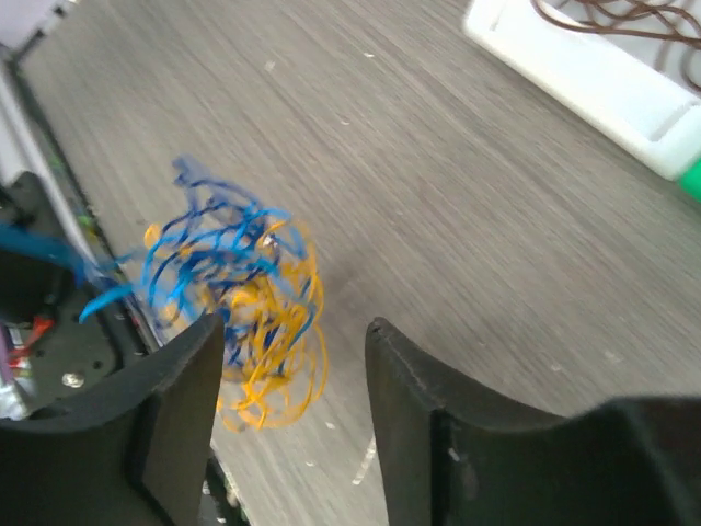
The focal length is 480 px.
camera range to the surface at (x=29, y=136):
38.2 cm
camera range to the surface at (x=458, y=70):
27.2 cm
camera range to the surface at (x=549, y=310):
23.0 cm
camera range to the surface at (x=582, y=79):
21.2 cm
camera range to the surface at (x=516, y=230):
24.3 cm
